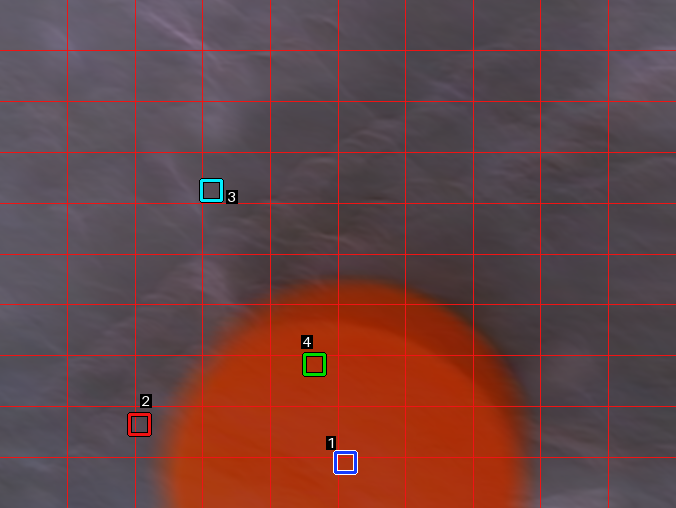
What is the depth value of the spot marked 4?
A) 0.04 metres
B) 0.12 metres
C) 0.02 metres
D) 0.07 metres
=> B) 0.12 metres
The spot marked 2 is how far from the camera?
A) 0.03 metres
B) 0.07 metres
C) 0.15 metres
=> C) 0.15 metres
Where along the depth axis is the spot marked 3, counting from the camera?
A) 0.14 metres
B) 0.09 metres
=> A) 0.14 metres
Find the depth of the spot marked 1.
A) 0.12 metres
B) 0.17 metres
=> A) 0.12 metres
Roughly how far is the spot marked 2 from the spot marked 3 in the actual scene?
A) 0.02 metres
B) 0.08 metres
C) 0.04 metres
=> C) 0.04 metres
